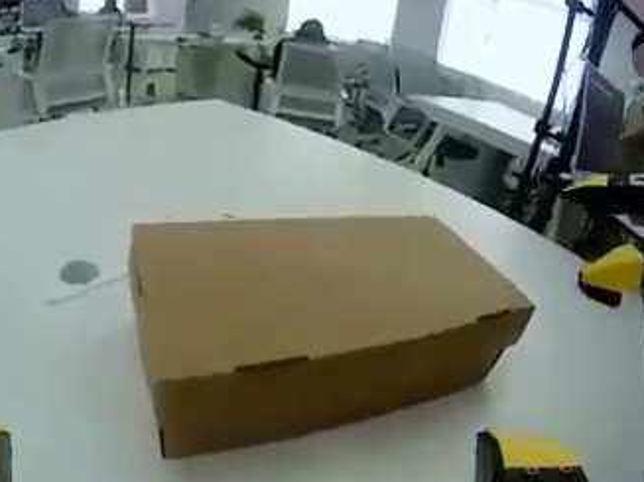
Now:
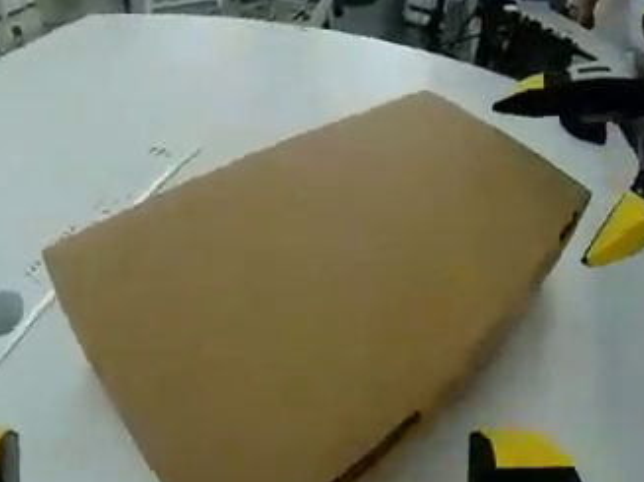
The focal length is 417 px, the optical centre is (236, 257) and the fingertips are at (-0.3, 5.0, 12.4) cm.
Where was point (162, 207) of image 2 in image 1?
[219, 226]
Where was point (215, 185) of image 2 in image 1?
[258, 226]
